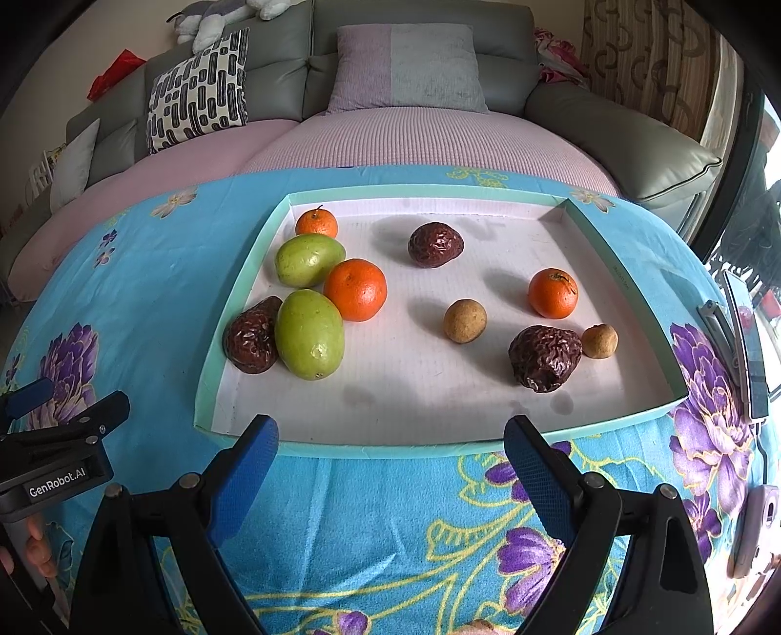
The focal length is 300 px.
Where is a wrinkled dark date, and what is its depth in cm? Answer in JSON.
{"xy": [543, 353], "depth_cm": 13.7}
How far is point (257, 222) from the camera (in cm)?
26.7
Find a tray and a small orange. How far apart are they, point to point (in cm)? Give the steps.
Tray: at (408, 391), depth ~ 15.7 cm
Small orange: at (356, 287), depth ~ 16.4 cm
Offset across the image ~ 6.3 cm
Depth offset = 16.4 - 15.7 = 0.7 cm
Distance = sqrt(offset across the image**2 + depth offset**2) = sqrt(6.3**2 + 0.7**2) = 6.3 cm
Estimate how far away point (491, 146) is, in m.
0.396
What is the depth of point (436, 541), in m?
0.110
